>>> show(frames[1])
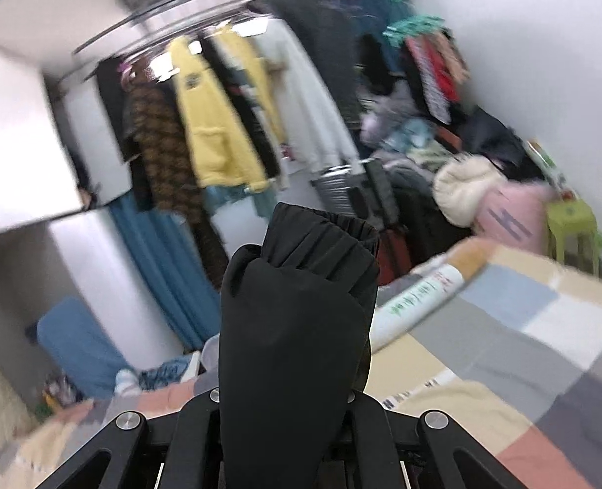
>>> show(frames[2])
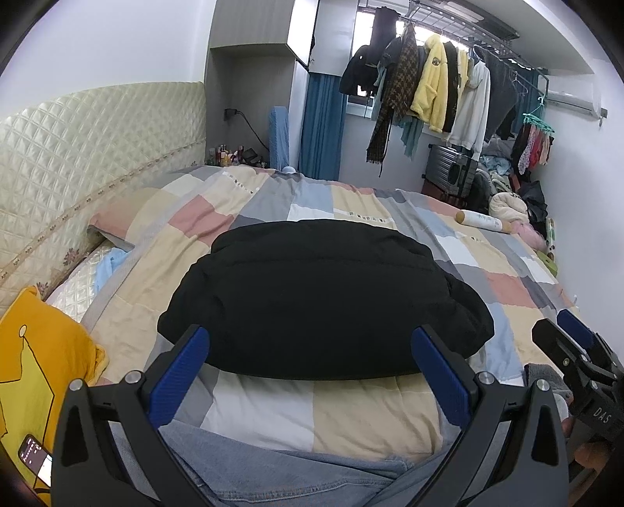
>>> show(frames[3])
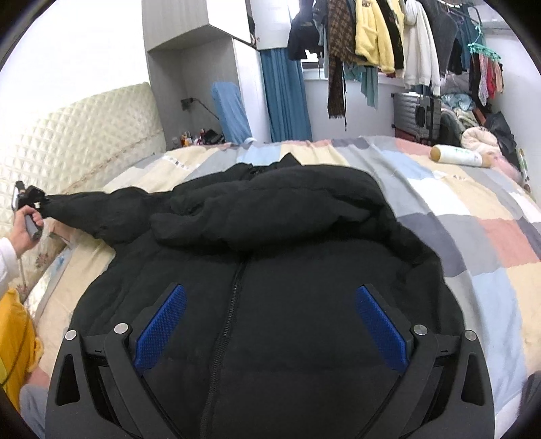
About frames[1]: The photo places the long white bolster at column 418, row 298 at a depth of 26 inches.
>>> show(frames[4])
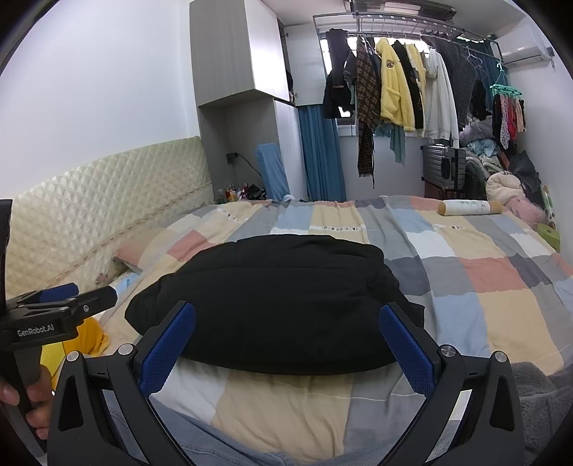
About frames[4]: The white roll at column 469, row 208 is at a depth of 30 inches.
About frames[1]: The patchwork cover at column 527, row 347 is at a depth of 17 inches.
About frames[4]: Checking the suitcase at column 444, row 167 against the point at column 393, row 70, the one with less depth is the point at column 393, row 70.
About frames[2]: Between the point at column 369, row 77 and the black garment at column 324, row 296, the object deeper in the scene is the point at column 369, row 77.
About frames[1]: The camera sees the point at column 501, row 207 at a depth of 48 inches.
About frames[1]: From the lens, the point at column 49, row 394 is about 37 inches away.
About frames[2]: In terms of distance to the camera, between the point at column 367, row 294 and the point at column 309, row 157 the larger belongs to the point at column 309, row 157.
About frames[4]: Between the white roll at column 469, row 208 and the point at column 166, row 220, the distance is 61 inches.
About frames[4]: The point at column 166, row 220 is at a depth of 42 inches.
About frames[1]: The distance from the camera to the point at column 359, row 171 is 44 inches.
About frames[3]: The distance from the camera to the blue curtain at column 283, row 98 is 71 inches.
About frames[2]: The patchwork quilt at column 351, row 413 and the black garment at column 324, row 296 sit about 8 inches from each other.
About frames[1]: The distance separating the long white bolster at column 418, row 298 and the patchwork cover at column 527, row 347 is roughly 11 inches.
